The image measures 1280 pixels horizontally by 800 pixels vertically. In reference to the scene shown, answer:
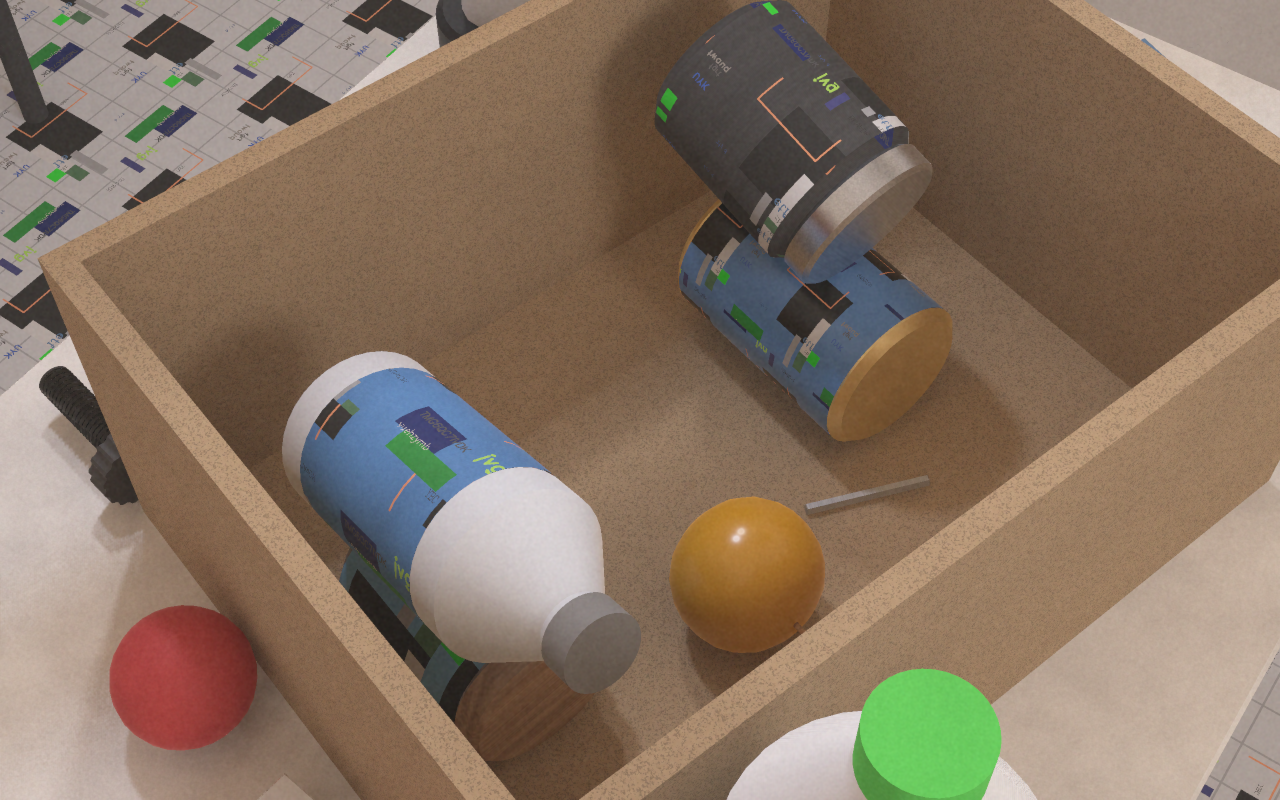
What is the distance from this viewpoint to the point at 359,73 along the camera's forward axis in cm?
206.0

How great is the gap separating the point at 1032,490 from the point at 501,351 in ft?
1.042

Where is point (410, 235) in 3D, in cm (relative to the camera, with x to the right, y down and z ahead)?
(-9.8, -7.0, 75.1)

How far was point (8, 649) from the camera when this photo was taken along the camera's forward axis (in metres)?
0.734

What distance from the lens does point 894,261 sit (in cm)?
85.7

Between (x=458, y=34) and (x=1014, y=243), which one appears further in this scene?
(x=458, y=34)

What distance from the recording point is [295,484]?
652mm

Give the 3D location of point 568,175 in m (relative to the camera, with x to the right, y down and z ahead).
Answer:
(-0.032, -0.102, 0.797)

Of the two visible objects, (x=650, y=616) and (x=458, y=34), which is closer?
(x=650, y=616)

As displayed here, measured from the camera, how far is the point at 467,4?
904mm

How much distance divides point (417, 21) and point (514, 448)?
62.64 inches

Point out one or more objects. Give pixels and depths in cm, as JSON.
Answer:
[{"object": "can", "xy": [820, 331], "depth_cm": 74.8}, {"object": "ball", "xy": [183, 677], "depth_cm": 66.8}]

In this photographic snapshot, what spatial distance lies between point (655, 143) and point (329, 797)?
13.13 inches

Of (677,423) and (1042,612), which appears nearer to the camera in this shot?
(1042,612)

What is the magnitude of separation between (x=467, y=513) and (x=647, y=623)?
0.603ft

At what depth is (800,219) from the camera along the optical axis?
2.311 feet

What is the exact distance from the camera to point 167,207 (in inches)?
25.69

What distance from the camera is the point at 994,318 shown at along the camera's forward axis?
836 millimetres
